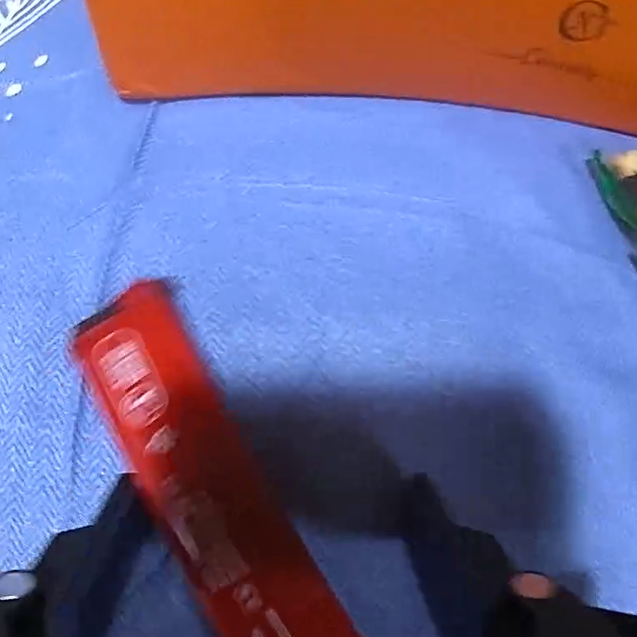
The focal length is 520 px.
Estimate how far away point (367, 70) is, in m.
0.155
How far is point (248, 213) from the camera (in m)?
0.151
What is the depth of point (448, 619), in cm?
8.1
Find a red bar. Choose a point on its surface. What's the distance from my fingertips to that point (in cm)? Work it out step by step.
Where the fingertips would meet: at (271, 493), depth: about 13.1 cm
Red bar: at (219, 518), depth: about 10.8 cm
Forward = object depth - fingertip depth = 10.8 - 13.1 = -2.3 cm
Right of the fingertips: about -1.1 cm
Down from the fingertips: about 0.0 cm
Distance = sqrt(forward^2 + right^2 + down^2) = sqrt((-2.3)^2 + (-1.1)^2 + 0.0^2) = 2.5 cm
